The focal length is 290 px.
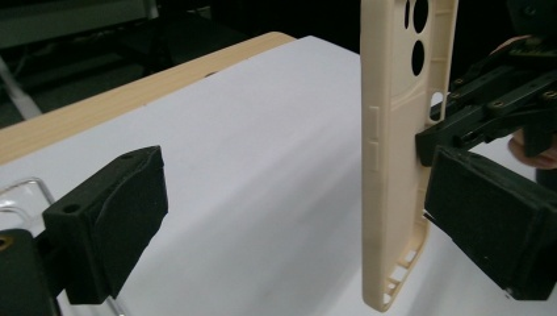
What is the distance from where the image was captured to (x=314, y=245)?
273 millimetres

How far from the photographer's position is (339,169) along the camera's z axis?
0.346m

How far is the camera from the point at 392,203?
156 millimetres

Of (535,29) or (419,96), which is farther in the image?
(535,29)

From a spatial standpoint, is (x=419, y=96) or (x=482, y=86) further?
(x=482, y=86)

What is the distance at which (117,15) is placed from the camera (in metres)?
1.486

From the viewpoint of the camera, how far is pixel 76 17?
1.360m

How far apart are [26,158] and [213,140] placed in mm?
205

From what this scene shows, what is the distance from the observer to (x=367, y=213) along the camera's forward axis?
12.9 centimetres

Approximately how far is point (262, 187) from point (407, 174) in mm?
178

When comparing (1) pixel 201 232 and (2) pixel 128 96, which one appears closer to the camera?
(1) pixel 201 232

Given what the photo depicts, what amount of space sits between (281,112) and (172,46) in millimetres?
758

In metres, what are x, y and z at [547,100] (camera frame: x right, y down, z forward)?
(0.146, -0.031, 0.154)

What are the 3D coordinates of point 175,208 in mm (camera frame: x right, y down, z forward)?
(-104, 50, 287)

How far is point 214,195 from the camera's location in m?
0.303

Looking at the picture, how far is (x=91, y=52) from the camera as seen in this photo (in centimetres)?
173.2

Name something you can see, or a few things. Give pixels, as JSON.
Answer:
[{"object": "case", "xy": [393, 131]}]

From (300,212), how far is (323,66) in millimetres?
324
